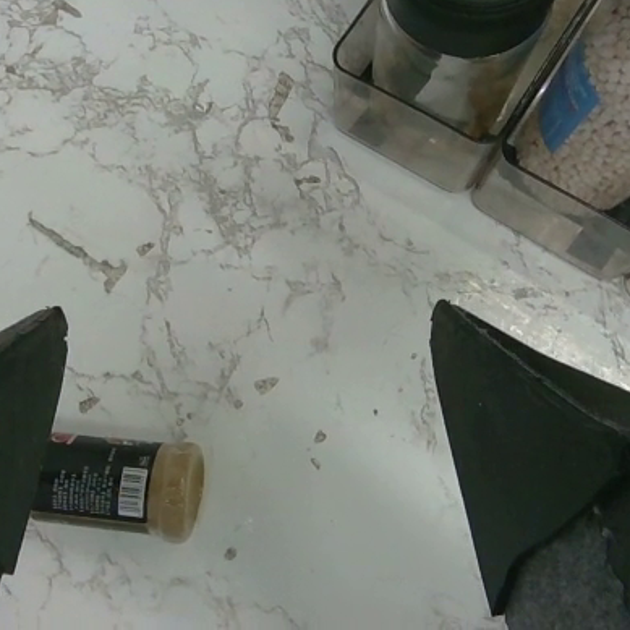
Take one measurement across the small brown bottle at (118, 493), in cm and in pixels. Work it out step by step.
Physical span ≈ 3.5 cm
Endpoints: (113, 528), (128, 440)
Span in the image = √((128 - 113)² + (528 - 440)²) = 89 px
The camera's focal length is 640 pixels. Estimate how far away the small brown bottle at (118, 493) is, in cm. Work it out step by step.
Distance = focal length × physical span / span in the image = 640 × 3.5 / 89 = 25.2 cm
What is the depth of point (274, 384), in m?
0.295
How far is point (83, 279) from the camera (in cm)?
31.9
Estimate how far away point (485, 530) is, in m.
0.115
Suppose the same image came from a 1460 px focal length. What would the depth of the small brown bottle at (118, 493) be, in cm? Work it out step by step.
Distance = focal length × physical span / span in the image = 1460 × 3.5 / 89 = 57.4 cm
